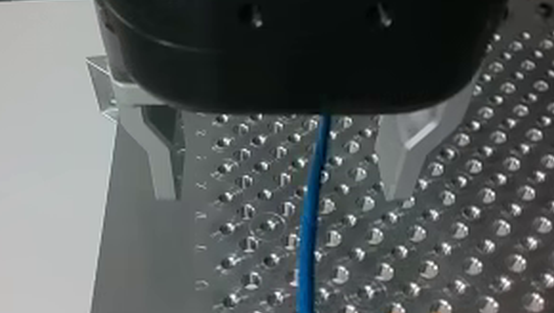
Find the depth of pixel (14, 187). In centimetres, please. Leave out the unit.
32.4
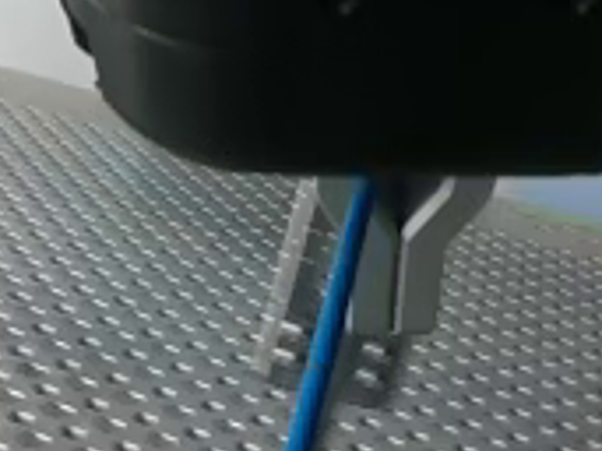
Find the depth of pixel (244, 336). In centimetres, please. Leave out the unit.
47.4
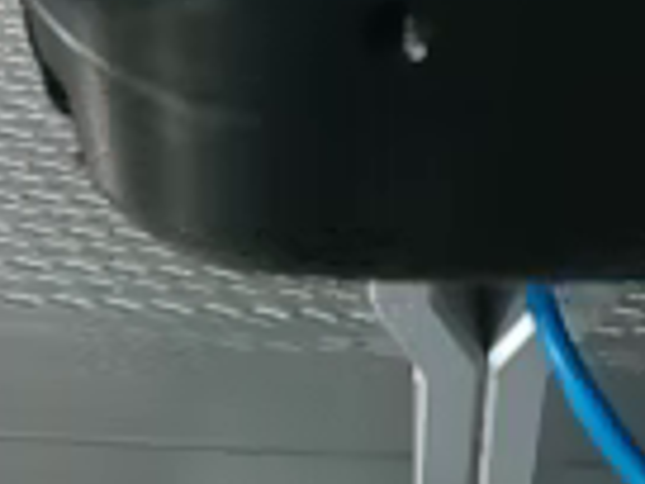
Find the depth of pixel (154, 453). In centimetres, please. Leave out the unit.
53.8
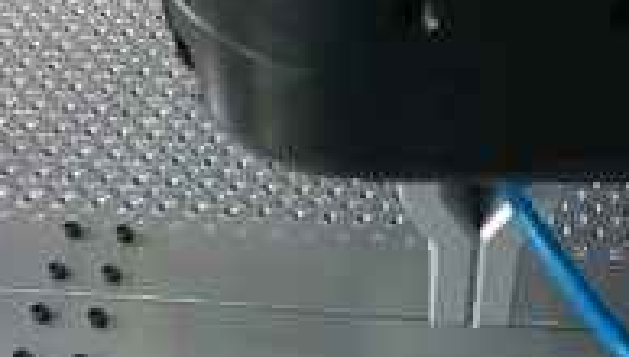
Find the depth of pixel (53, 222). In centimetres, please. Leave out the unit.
59.6
